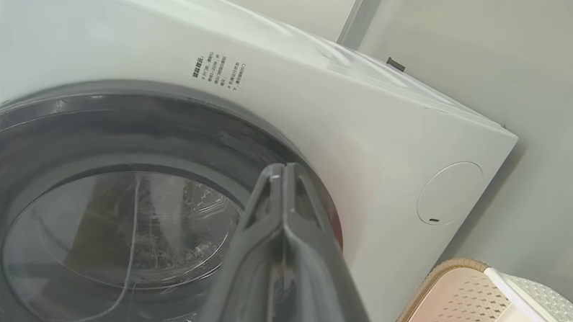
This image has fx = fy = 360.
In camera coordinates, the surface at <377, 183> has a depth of 47.0 cm.
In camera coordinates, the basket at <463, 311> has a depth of 46.9 cm.
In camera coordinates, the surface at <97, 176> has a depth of 41.8 cm.
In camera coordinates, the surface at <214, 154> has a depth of 38.1 cm.
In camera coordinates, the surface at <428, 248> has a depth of 55.3 cm.
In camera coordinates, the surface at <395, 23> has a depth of 94.8 cm.
